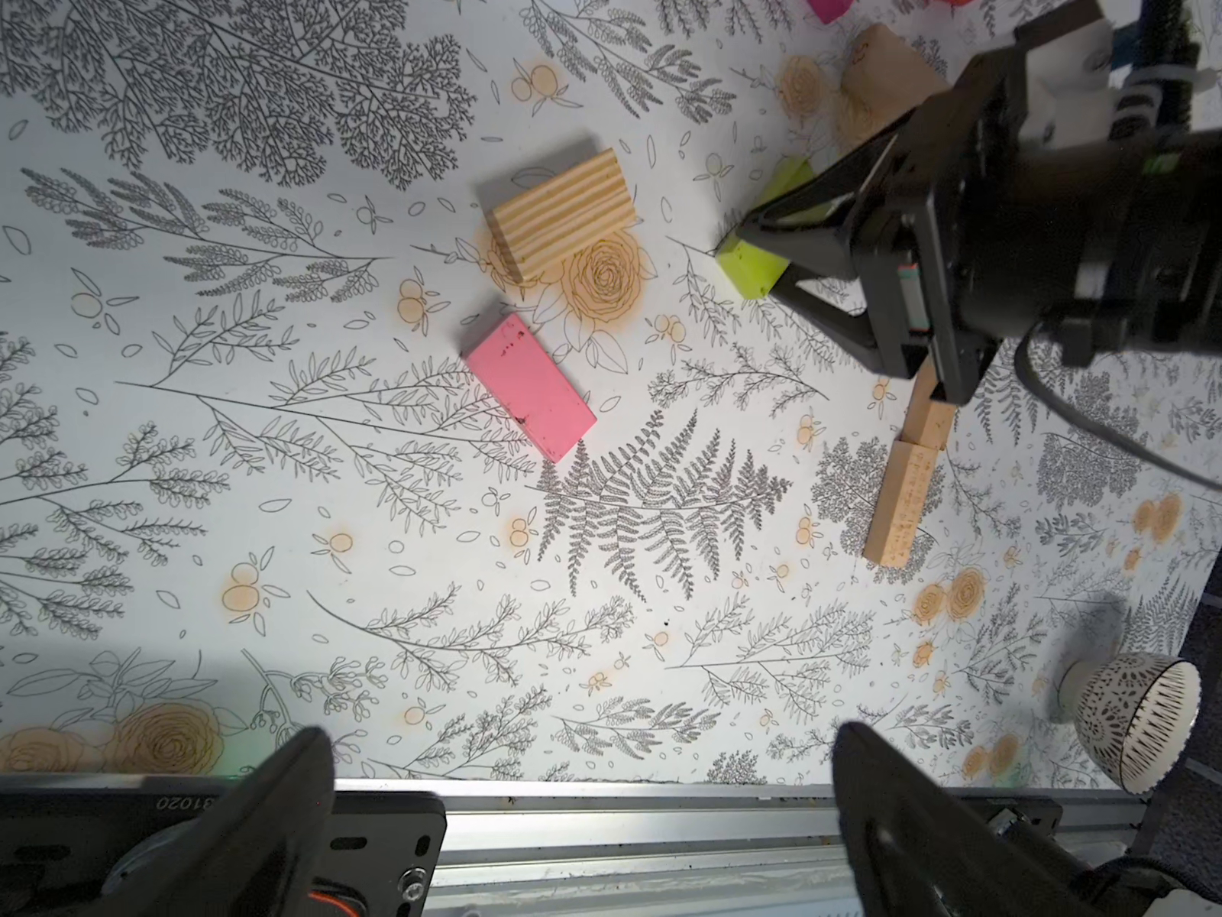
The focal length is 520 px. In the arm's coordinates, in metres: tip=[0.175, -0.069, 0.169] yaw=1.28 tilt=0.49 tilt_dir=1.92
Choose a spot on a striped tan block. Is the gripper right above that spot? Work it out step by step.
Striped tan block: at (562, 212)
Spot straight below the gripper: (441, 513)
Error right in the image ≈ 0.052 m
Error up in the image ≈ 0.121 m
Image right, in the arm's axes = (cos(yaw), sin(yaw)) = (cos(1.28), sin(1.28)) = (0.287, 0.958)
Image up, in the arm's axes = (-sin(yaw), cos(yaw)) = (-0.958, 0.287)
Move = error right · image right + error up · image up = 0.052 · (0.287, 0.958) + 0.121 · (-0.958, 0.287) = (-0.101, 0.085) m
Target = tip + move = (0.175, -0.069) + (-0.101, 0.085) = (0.074, 0.016) m
Length of the move = √((-0.101)² + 0.085²) = 0.132 m
Lined up (within 0.02 m)? 0.132 ≥ 0.02, so no
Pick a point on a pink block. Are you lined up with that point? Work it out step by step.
Pink block: at (528, 385)
Spot straight below the gripper: (441, 513)
Error right in the image ≈ 0.037 m
Error up in the image ≈ 0.054 m
Image right, in the arm's axes = (cos(yaw), sin(yaw)) = (cos(1.28), sin(1.28)) = (0.287, 0.958)
Image up, in the arm's axes = (-sin(yaw), cos(yaw)) = (-0.958, 0.287)
Move = error right · image right + error up · image up = 0.037 · (0.287, 0.958) + 0.054 · (-0.958, 0.287) = (-0.041, 0.051) m
Target = tip + move = (0.175, -0.069) + (-0.041, 0.051) = (0.134, -0.018) m
Length of the move = √((-0.041)² + 0.051²) = 0.065 m
Lined up (within 0.02 m)? 0.065 ≥ 0.02, so no
